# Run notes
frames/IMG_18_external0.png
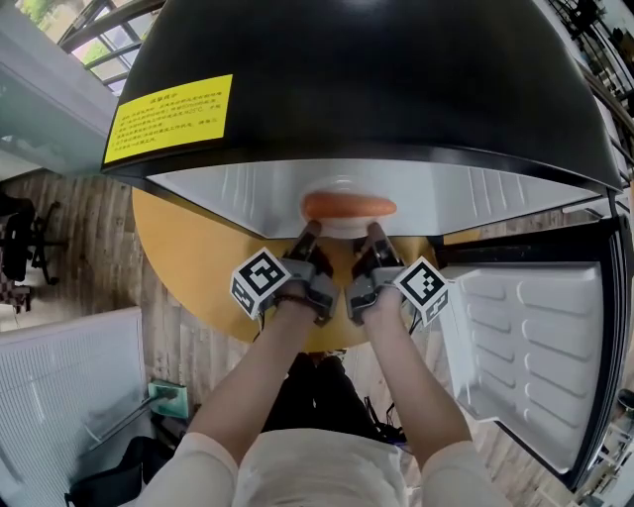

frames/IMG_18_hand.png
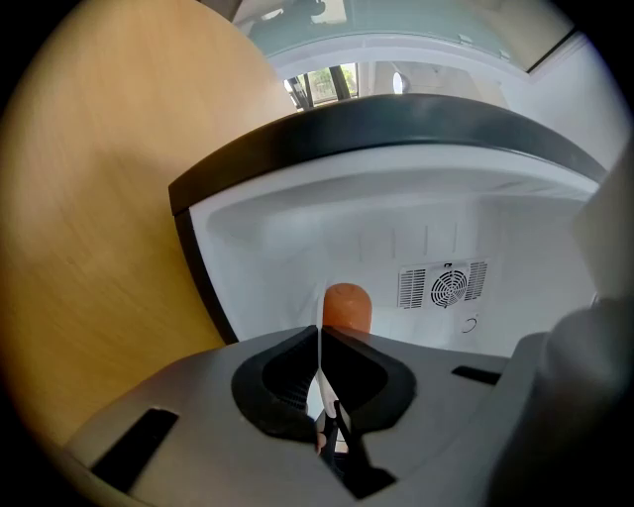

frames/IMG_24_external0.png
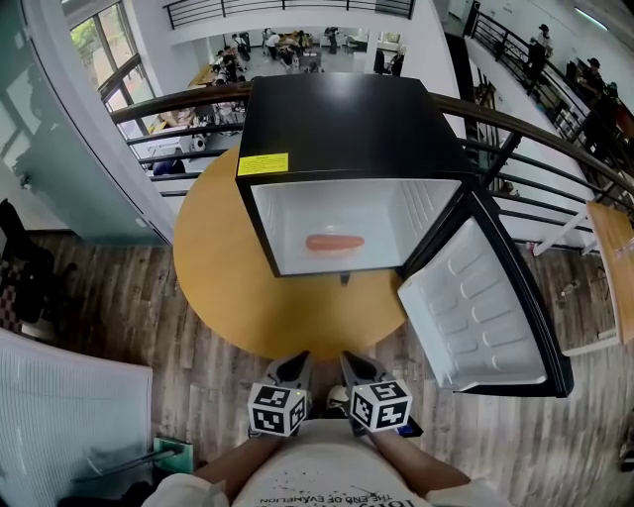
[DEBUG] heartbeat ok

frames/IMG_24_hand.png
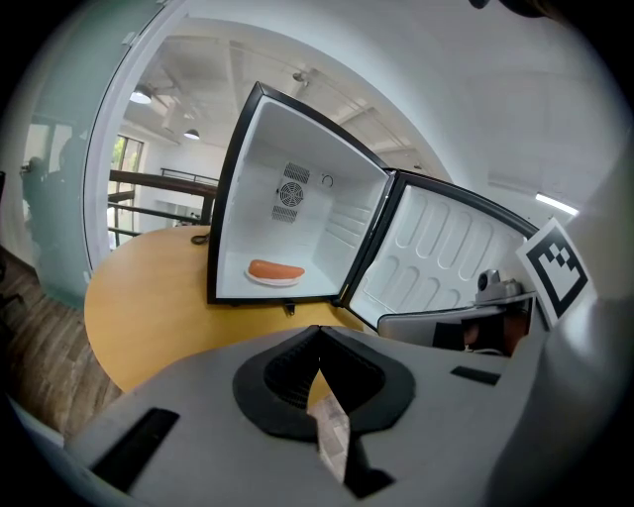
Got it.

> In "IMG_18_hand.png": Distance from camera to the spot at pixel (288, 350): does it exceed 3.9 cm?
Yes
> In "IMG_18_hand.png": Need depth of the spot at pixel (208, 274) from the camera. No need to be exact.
The range from the camera to the spot at pixel (208, 274) is 8 cm.
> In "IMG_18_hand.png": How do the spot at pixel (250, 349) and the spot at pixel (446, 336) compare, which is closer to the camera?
Of the spot at pixel (250, 349) and the spot at pixel (446, 336), nearest the camera position is the spot at pixel (250, 349).
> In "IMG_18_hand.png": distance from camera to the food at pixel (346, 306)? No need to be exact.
The food at pixel (346, 306) has a depth from the camera of 12 cm.
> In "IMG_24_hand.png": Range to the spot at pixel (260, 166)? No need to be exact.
The z-distance from the camera to the spot at pixel (260, 166) is 40 cm.
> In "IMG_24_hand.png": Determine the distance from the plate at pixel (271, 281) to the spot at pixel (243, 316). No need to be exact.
The spot at pixel (243, 316) lies at a distance from the plate at pixel (271, 281) of about 12 cm.
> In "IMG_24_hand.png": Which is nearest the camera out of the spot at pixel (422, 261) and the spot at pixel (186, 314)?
Checking the spot at pixel (422, 261) against the spot at pixel (186, 314), the one with less depth is the spot at pixel (186, 314).
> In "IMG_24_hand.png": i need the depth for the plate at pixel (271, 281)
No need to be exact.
The depth of the plate at pixel (271, 281) is 41 cm.
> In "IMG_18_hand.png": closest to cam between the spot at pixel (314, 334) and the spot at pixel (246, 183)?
Between the spot at pixel (314, 334) and the spot at pixel (246, 183), the one that comes first in depth is the spot at pixel (246, 183).
